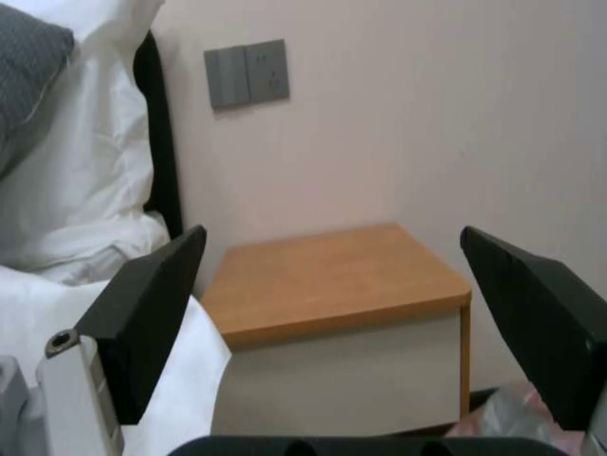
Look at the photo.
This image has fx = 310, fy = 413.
If you measured straight from the spot at [234, 52] to the spot at [200, 140] with a ruler, what would you get? I need it in centimetres. Format: JSON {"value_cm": 15.9}
How much depth separates the spot at [115, 354] from the spot at [234, 52]? I need it in centimetres. Format: JSON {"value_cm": 57.7}
Find the depth of the spot at [225, 170]. I need it in centimetres. Format: JSON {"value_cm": 69.2}
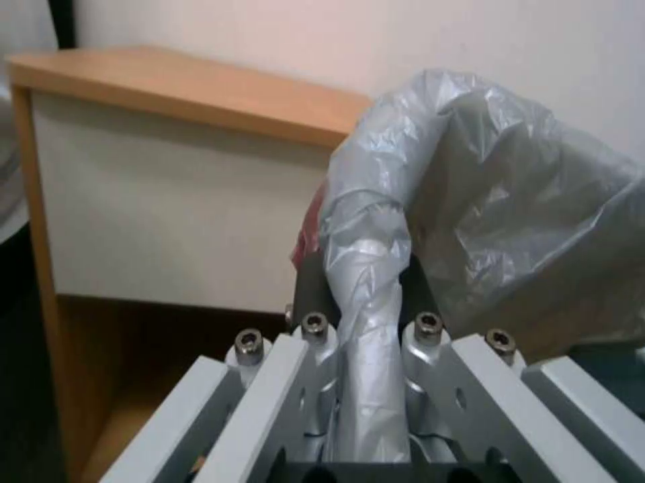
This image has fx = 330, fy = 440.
If you measured straight from the spot at [107, 376] to the spot at [68, 310] with a ruler, what would you get? I need it in centimetres. Format: JSON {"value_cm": 15.2}
Find the depth of the spot at [241, 433]. I need it in centimetres. Format: JSON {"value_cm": 6.5}
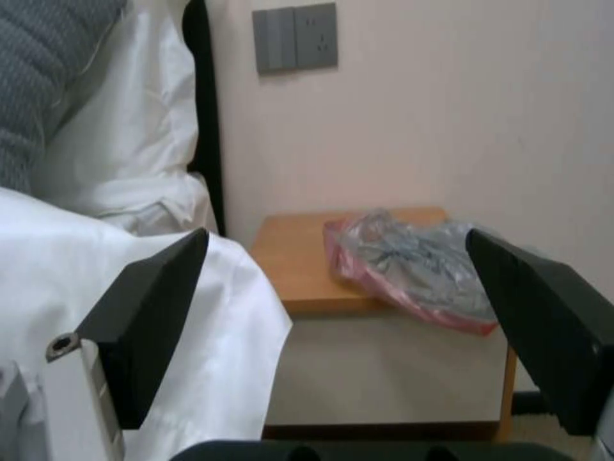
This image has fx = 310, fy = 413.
If you measured straight from the spot at [441, 116] to the spot at [355, 182] with a ruler, what would you get? I need it in centimetres. Format: JSON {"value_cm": 20.7}
Find the depth of the spot at [73, 374]. I need it in centimetres. Format: JSON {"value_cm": 6.2}
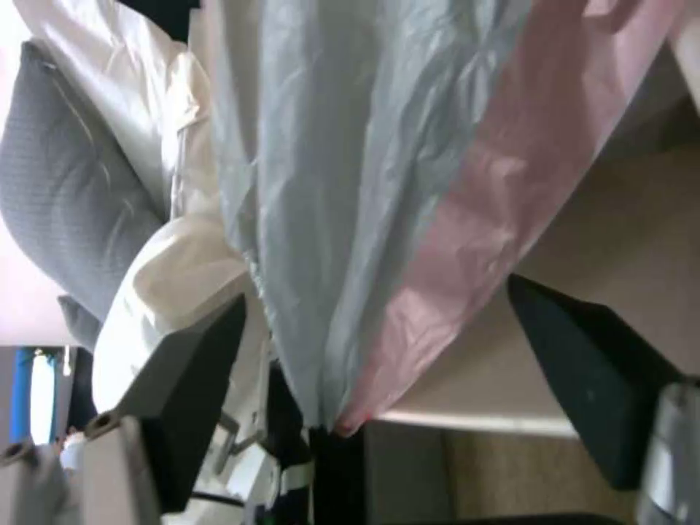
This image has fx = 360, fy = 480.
If you measured straight from the spot at [462, 451] to the spot at [172, 262] with a ruler, what would you get? I need it in centimetres. Format: JSON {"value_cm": 56.9}
Find the depth of the spot at [130, 196]. I need it in centimetres. Format: JSON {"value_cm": 63.7}
